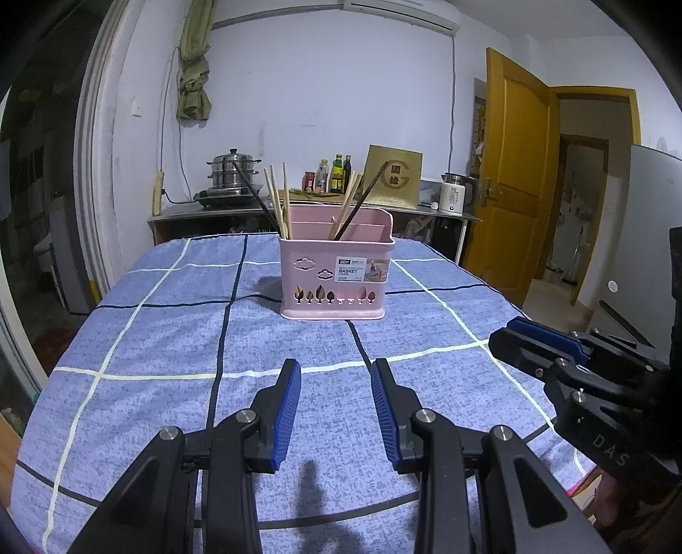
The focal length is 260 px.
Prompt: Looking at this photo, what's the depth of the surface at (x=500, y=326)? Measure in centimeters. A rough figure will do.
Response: Approx. 36 centimeters

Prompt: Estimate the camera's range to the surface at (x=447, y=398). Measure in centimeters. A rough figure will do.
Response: Approx. 24 centimeters

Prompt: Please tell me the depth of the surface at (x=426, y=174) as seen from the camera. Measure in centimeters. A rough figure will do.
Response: Approx. 162 centimeters

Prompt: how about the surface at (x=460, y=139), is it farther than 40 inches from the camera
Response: Yes

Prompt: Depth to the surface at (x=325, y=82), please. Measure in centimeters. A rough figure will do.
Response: Approx. 125 centimeters

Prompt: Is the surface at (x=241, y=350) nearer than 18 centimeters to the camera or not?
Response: No

